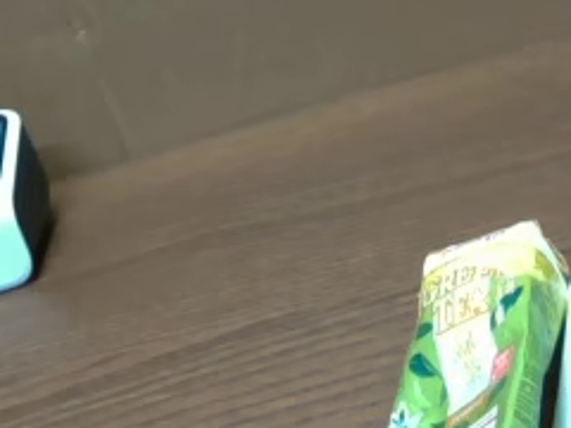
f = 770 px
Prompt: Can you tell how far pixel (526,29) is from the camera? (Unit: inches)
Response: 23.4 inches.

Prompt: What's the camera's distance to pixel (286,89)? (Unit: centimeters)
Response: 61.9 centimeters.

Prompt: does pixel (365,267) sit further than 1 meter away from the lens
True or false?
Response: False.

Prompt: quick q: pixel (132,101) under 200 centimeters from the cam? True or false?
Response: True.

